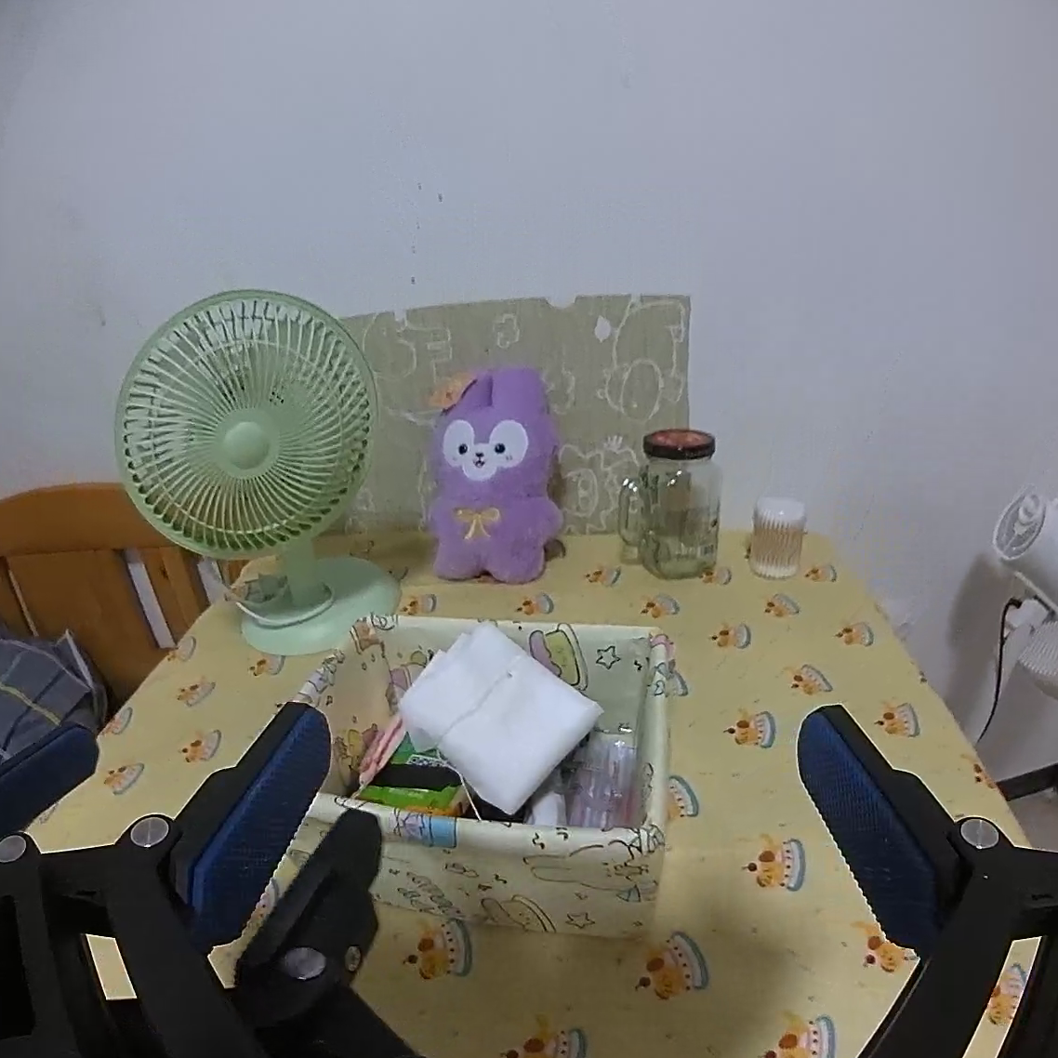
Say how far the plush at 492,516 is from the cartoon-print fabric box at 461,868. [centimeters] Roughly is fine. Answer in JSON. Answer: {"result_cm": 39}
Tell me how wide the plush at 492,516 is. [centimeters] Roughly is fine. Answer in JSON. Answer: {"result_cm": 12}
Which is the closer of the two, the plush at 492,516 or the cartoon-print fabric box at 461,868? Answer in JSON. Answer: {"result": "cartoon-print fabric box"}
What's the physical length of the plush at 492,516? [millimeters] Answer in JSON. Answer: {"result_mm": 224}
